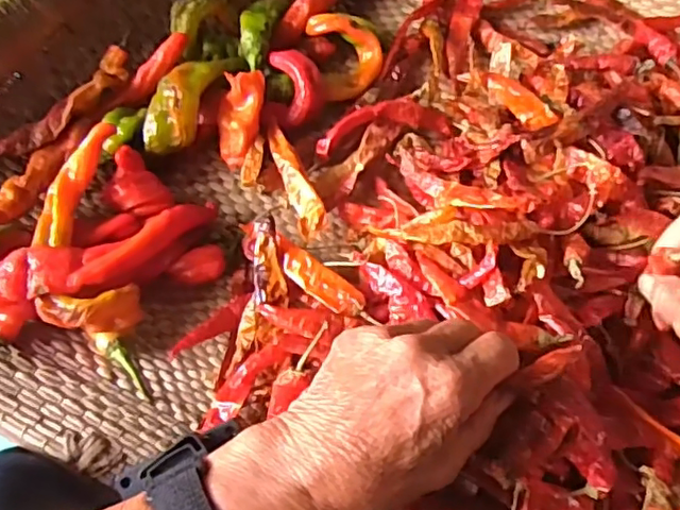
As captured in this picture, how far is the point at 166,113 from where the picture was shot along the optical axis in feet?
1.44

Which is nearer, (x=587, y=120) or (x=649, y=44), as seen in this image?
(x=587, y=120)

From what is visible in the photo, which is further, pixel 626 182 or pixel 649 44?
pixel 649 44

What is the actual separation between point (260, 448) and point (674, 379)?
0.806ft

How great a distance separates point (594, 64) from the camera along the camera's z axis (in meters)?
0.48

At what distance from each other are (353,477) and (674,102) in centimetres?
38.1

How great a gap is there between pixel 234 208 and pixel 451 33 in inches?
9.34

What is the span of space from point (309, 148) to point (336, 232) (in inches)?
2.78

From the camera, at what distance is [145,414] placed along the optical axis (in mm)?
381

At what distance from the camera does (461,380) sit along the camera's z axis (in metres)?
0.27

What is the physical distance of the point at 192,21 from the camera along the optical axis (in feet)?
1.56

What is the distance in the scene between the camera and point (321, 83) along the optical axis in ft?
1.54

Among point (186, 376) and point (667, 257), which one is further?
point (186, 376)

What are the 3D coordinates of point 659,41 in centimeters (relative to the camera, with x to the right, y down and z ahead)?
(25.6, -17.1, 50.9)

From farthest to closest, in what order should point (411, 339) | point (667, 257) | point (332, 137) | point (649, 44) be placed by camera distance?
point (649, 44) → point (332, 137) → point (667, 257) → point (411, 339)

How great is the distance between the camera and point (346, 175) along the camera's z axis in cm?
45.8

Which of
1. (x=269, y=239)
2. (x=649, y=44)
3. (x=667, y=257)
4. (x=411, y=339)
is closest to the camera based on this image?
(x=411, y=339)

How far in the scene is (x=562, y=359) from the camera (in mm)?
286

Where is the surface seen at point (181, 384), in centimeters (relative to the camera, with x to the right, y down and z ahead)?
(-10.2, 8.3, 40.3)

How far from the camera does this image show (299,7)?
51.2 centimetres

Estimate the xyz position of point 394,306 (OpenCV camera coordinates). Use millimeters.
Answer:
(32, 31, 375)

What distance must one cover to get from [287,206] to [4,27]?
8.84 inches

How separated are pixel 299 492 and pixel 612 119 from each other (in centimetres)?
33.7
